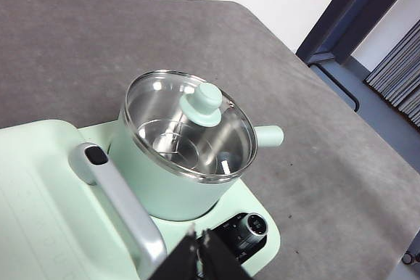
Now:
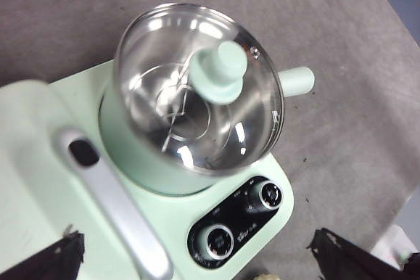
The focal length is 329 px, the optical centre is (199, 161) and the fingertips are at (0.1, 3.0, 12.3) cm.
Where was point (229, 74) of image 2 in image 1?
[209, 101]
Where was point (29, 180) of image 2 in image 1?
[48, 182]
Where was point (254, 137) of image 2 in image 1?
[234, 161]
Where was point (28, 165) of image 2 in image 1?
[49, 172]
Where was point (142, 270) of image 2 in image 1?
[139, 248]
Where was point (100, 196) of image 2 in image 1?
[106, 185]
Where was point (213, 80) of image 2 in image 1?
[198, 110]
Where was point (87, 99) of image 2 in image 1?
[98, 143]
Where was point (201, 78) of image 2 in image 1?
[189, 108]
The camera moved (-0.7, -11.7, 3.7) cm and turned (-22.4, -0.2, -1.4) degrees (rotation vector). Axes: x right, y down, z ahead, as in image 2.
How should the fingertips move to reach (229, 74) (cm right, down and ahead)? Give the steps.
Same point in image 1: (209, 101)
Lens distortion: small
Without the rotation = (209, 101) rotated by (22.4, 0.2, 1.4) degrees = (215, -50)
Shift in y = -50 - 74 = -124 px
Pixels from centre = -50 - 161 = -211 px
Depth = (focal length · move down - pixels from centre · move ahead) / shift = (329 · (-11.7) - (-211) · 3.7) / (-124) = (-3849.3 - (-780.7)) / (-124) = -3068.6 / (-124) = 24.7 cm
Right of the camera = (x - centre x) · depth / focal length = (229 - 199) · 24.7 / 329 = 2.3 cm
Down from the camera = (y - centre y) · depth / focal length = (74 - 161) · 24.7 / 329 = -6.5 cm
From the fingertips = (right, down, depth) - fingertips = (2.3, -6.5, 24.7) - (0.1, 3.0, 12.3) = (2.2, -9.5, 12.4) cm
Between the fingers? no
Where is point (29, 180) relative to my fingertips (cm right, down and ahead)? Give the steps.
Same point in image 1: (48, 182)
Lens distortion: small
Without the rotation = (48, 182) rotated by (22.4, 0.2, 1.4) degrees = (42, 45)
Shift in y = 45 - 180 = -135 px
Pixels from centre = 45 - 161 = -116 px
Depth = (focal length · move down - pixels from centre · move ahead) / shift = (329 · (-11.7) - (-116) · 3.7) / (-135) = (-3849.3 - (-429.2)) / (-135) = -3420.1 / (-135) = 25.3 cm
Right of the camera = (x - centre x) · depth / focal length = (29 - 199) · 25.3 / 329 = -13.1 cm
Down from the camera = (y - centre y) · depth / focal length = (180 - 161) · 25.3 / 329 = 1.5 cm
From the fingertips = (right, down, depth) - fingertips = (-13.1, 1.5, 25.3) - (0.1, 3.0, 12.3) = (-13.2, -1.5, 13.0) cm
Between the fingers? no
